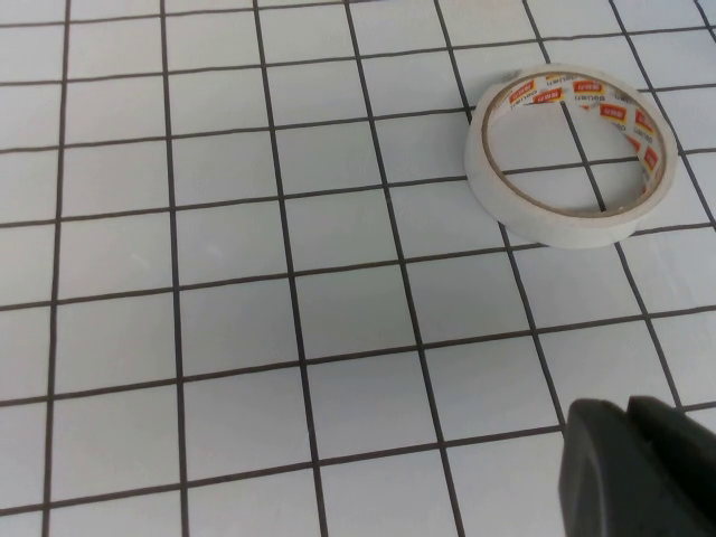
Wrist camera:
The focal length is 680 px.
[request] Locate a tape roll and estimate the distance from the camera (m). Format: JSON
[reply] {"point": [572, 150], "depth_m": 0.357}
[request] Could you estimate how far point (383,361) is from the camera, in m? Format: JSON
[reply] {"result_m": 0.292}
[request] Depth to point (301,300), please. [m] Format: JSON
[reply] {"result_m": 0.305}
